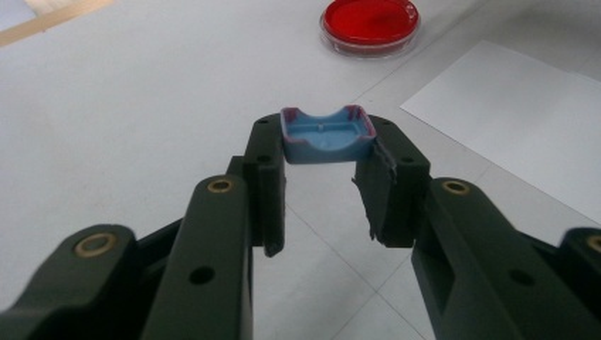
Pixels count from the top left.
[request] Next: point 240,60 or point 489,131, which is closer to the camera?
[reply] point 489,131
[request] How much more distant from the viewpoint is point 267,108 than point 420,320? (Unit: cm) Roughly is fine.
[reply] 8
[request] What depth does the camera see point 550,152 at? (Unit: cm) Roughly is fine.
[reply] 17
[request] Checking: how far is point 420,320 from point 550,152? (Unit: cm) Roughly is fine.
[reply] 13
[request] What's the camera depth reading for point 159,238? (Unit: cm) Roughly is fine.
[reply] 7
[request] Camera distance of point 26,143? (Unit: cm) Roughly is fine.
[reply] 21
